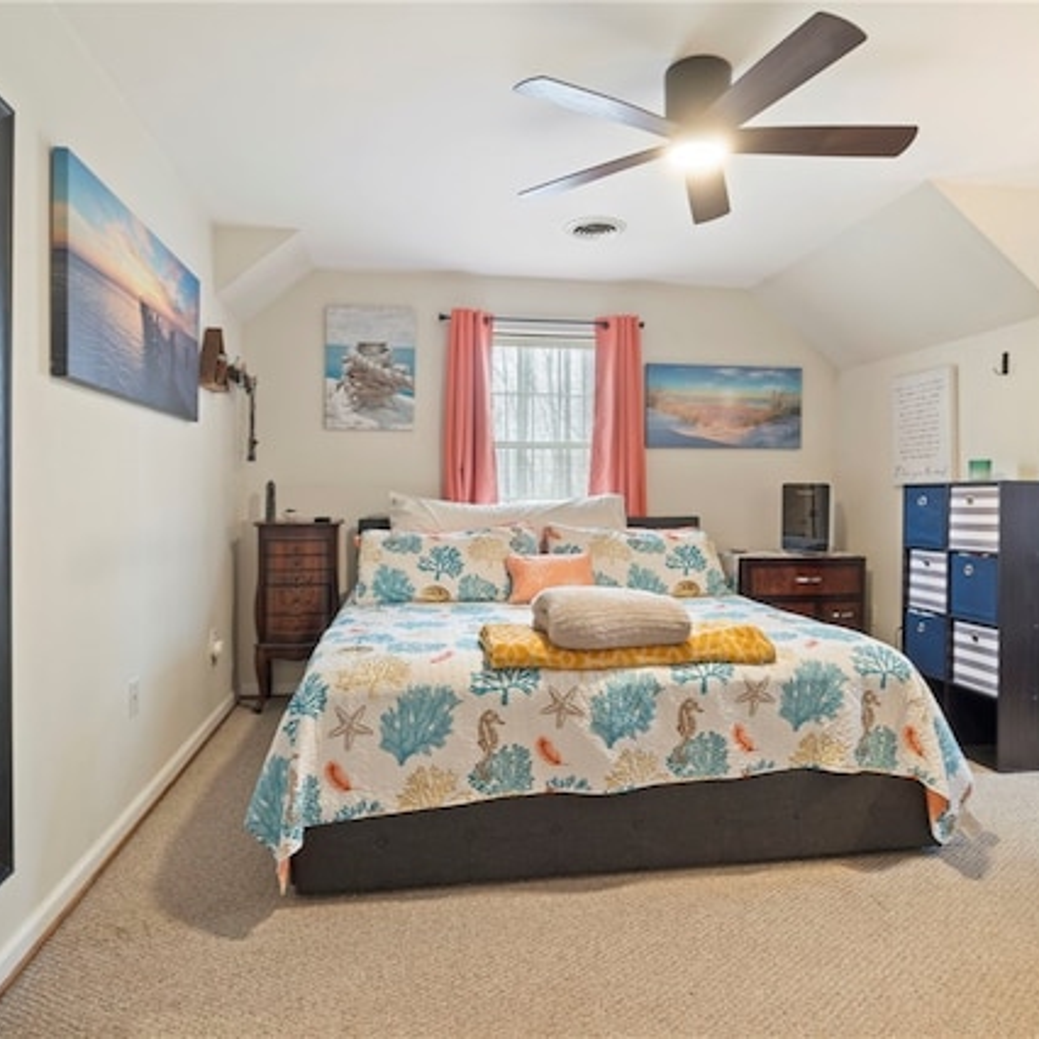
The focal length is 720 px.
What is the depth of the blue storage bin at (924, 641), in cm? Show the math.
Opposite edges: (928, 613), (928, 679)
True size ≈ 31.4 cm
Size in pixels = 679 - 613 = 66 px
Distance = focal length × true size / size in pixels = 720 × 31.4 / 66 = 342.5 cm
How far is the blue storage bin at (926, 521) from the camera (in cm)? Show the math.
Opposite edges: (926, 484), (927, 549)
True size ≈ 30.9 cm
Size in pixels = √((927 - 926)² + (549 - 484)²) = 65 px
Distance = focal length × true size / size in pixels = 720 × 30.9 / 65 = 342.3 cm
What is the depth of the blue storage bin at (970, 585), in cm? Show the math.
Opposite edges: (973, 552), (973, 622)
True size ≈ 30.2 cm
Size in pixels = 622 - 552 = 70 px
Distance = focal length × true size / size in pixels = 720 × 30.2 / 70 = 310.6 cm
